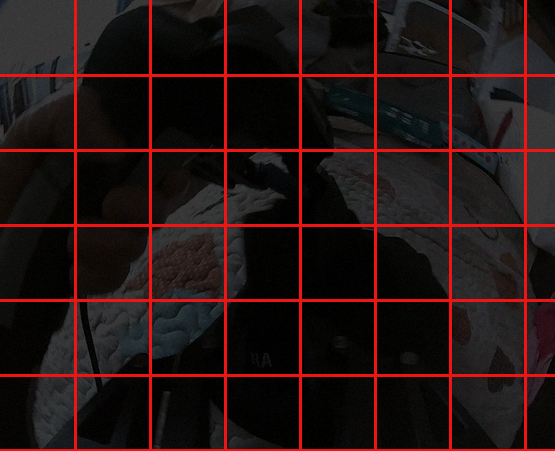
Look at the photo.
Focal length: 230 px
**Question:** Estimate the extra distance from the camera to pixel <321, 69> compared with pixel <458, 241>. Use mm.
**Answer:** Roughly 411 mm farther from the camera.

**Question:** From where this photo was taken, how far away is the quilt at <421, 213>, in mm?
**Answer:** 310 mm from the camera.

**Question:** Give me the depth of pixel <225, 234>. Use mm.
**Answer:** Pixel <225, 234> sits about 235 mm away.

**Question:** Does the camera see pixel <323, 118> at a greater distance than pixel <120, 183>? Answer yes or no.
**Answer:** Yes

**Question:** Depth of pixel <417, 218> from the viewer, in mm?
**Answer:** Around 309 mm.

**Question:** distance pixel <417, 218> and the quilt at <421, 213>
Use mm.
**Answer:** I get 13 mm.

